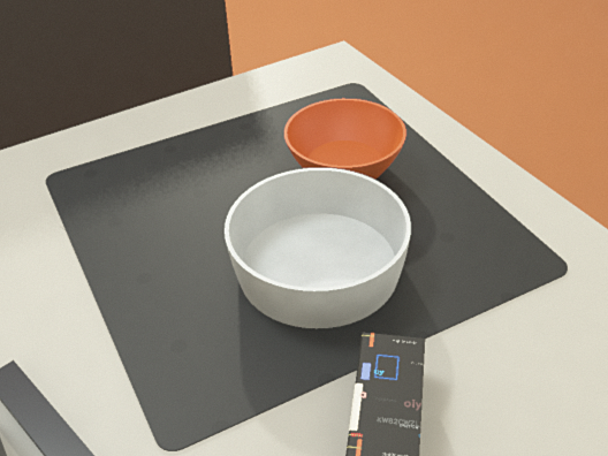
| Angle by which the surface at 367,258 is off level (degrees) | 0 |
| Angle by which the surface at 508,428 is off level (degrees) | 0 |
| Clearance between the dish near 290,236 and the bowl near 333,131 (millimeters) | 6 |
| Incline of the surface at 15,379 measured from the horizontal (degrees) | 0 |
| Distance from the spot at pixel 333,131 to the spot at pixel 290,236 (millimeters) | 107 |
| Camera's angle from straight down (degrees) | 49 |
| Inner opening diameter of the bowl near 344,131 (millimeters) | 78 |
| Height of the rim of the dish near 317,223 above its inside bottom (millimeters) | 32 |
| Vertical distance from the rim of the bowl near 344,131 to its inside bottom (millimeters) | 26 |
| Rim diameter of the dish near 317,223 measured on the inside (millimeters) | 101 |
